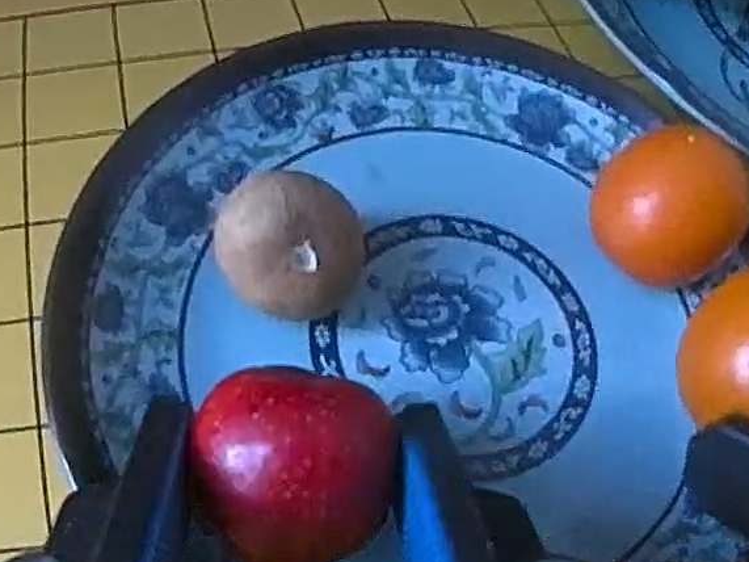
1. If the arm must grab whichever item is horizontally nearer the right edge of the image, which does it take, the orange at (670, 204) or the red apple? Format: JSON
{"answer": "the orange"}
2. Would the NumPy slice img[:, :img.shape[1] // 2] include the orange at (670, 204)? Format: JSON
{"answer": "no"}
